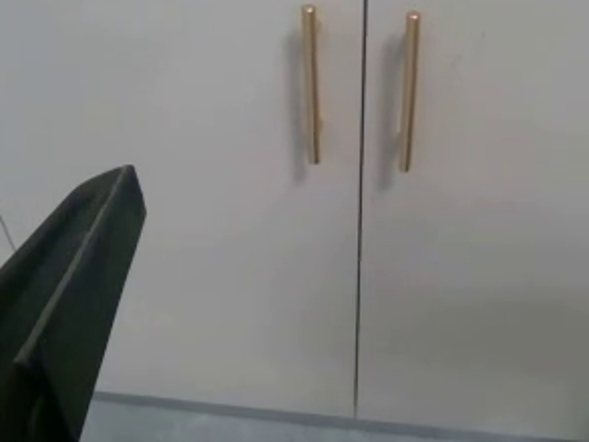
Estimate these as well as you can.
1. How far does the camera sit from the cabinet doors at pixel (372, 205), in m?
0.617 metres
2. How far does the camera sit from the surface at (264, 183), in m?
0.617 metres
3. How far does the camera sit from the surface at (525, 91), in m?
0.516 metres
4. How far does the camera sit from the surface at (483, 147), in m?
0.558 metres
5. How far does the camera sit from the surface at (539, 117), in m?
0.530 metres
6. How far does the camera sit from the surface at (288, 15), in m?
0.501 metres
